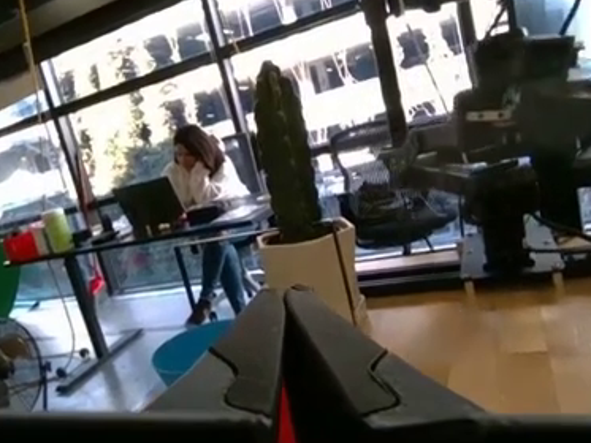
real distance the spot at pixel <480, 227> to the spot at pixel <202, 30> (metres): 3.0
measured depth of the spot at pixel <202, 30> (metres): 3.3
camera distance the spot at pixel <84, 62> minus the spot at pixel <480, 227> (metres): 2.8
camera-to-spot at pixel <72, 181> distance (metres): 3.8
true distance the spot at pixel <400, 397> to the spot at pixel <84, 62> (metres): 4.0
far object the spot at pixel <400, 397> vs the spot at pixel <94, 141>: spot at pixel <94, 141>
camera depth of the spot at pixel <325, 298> (metres): 0.7
range the spot at pixel <72, 181> to the spot at pixel <94, 141> (metres): 0.4
